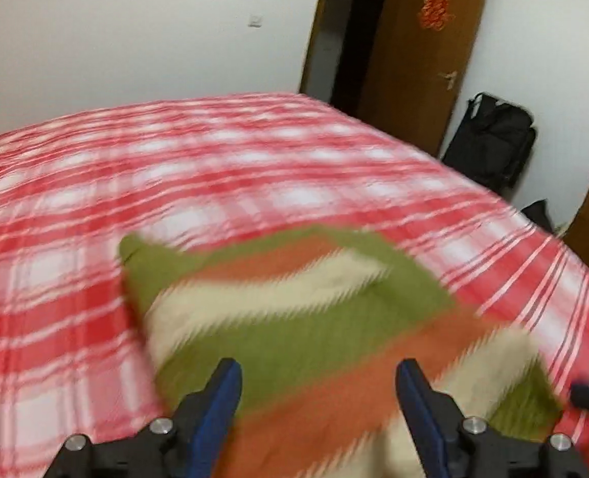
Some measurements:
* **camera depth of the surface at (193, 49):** 1.637 m
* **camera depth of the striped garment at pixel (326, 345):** 0.177 m
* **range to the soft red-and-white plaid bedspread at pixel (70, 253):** 0.277 m
